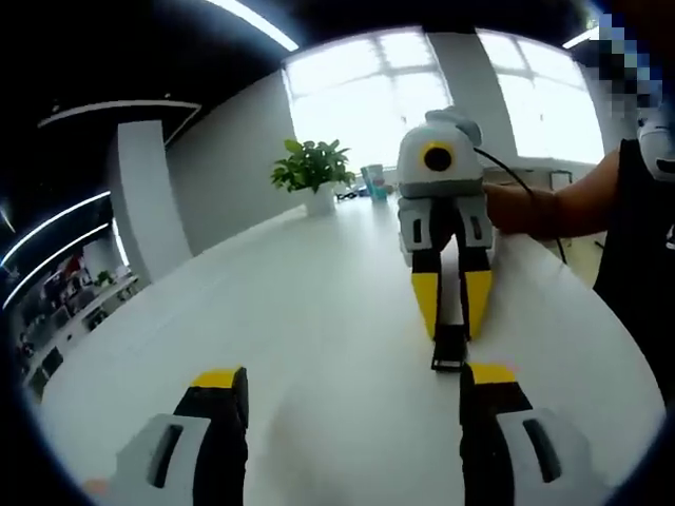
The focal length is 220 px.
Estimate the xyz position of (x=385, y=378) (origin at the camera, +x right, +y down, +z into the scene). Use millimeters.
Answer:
(25, 74, 133)

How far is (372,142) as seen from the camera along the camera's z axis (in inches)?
81.06

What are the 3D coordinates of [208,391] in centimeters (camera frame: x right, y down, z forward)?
(-6.0, 5.3, 7.1)

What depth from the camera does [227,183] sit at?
2.47 metres

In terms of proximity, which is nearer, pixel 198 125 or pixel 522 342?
pixel 522 342

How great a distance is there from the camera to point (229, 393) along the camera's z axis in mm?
73

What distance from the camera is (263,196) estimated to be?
8.057 ft

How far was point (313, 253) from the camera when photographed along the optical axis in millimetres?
433

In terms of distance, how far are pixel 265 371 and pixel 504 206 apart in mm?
362

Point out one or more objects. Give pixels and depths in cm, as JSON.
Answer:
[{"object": "potted plant", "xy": [313, 169], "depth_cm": 82.6}]

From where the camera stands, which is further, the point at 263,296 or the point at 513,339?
the point at 263,296

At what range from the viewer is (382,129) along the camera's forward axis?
1970 millimetres

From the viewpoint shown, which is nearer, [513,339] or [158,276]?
[513,339]

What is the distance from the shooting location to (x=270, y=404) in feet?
0.42

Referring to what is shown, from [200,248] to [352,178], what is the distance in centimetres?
313.1

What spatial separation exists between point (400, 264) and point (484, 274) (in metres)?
0.15

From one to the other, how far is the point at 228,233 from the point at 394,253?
302.8cm

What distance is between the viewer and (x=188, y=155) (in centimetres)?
238.5
